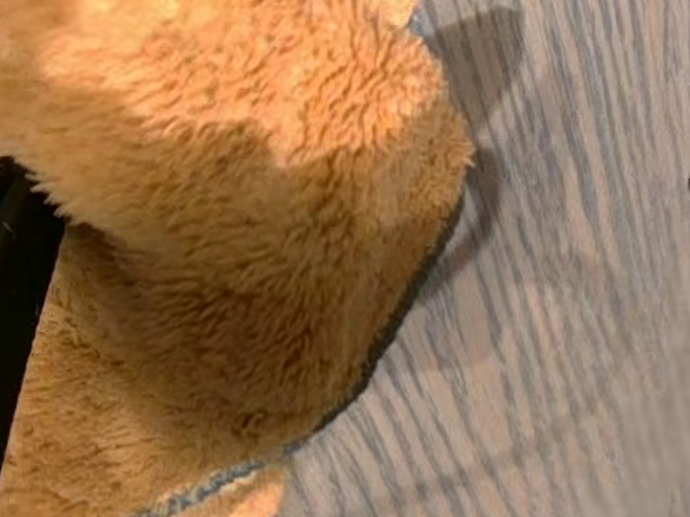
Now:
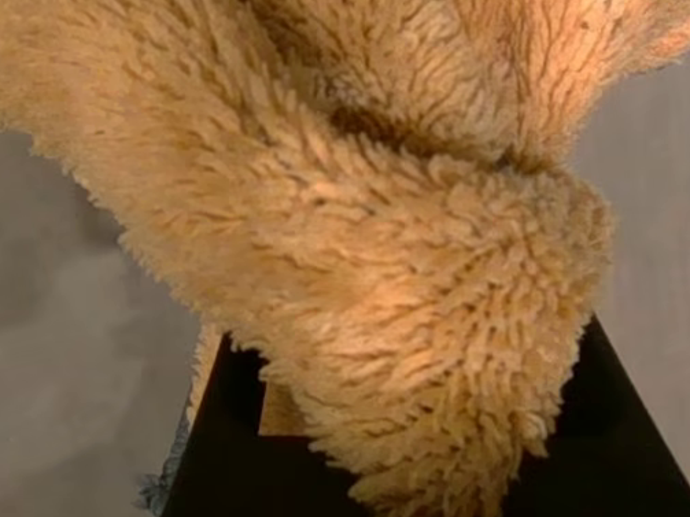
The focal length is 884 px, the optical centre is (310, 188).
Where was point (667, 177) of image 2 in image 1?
[440, 393]
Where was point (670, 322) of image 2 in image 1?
out of view
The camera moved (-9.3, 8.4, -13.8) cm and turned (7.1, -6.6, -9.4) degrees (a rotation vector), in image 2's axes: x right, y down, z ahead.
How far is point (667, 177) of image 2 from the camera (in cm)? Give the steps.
Same point in image 1: (440, 393)
Lens distortion: small
Corrected for the turn = (440, 393) rotated by (-7.1, 6.6, 9.4) degrees = (506, 547)
Shift in y = 547 - 177 = 370 px
Pixels from centre = 547 - 188 = 359 px
Depth = (focal length · move down - pixels from centre · move ahead) / shift = (884 · 8.4 - 359 · (-13.8)) / 370 = (7425.6 - (-4954.2)) / 370 = 12379.8 / 370 = 33.5 cm
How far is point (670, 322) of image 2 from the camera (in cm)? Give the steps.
Same point in image 1: out of view, so can't triangulate
Depth by eye ≈ 35.8 cm
